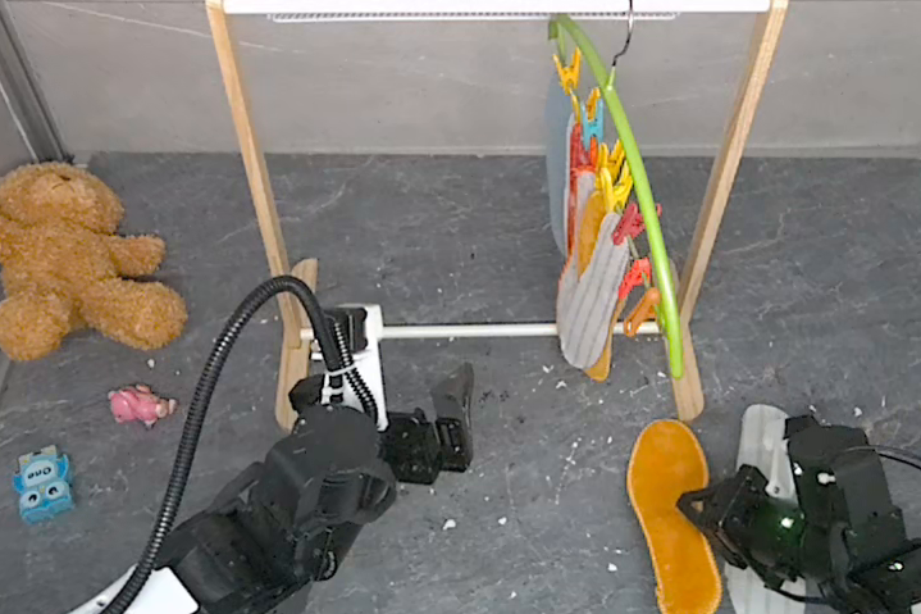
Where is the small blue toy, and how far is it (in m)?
(45, 476), 0.928 m
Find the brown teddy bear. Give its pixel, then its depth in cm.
(80, 272), 102.5 cm
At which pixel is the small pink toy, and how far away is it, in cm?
(136, 404), 96.5 cm
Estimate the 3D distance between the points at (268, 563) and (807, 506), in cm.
40.9
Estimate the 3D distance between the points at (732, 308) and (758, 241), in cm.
11.3
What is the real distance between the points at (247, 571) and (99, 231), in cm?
63.5
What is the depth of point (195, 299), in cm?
109.3
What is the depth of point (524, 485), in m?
0.942
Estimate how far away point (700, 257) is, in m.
0.923
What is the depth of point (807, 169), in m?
1.229
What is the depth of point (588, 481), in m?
0.948
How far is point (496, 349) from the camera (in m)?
1.046
